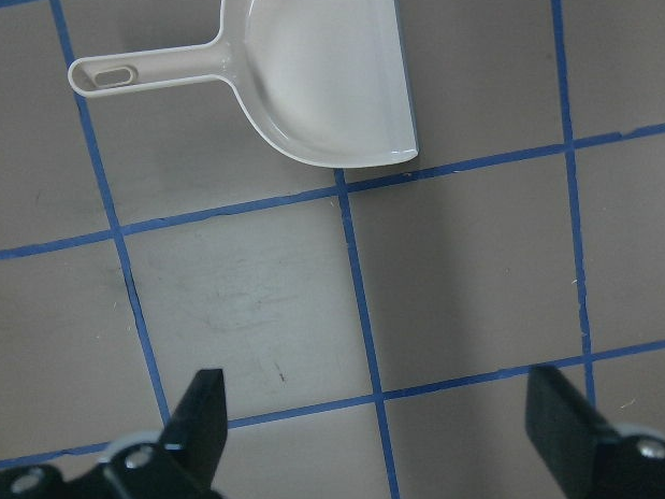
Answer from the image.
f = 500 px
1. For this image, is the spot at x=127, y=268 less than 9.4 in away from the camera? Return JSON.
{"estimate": false}
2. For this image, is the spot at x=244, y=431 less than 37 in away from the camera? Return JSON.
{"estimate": true}
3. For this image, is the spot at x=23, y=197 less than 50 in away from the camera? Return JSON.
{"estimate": true}
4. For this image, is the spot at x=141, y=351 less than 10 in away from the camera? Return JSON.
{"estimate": false}
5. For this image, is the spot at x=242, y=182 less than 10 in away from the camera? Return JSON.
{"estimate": false}
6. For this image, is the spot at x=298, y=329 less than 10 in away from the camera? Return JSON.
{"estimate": false}
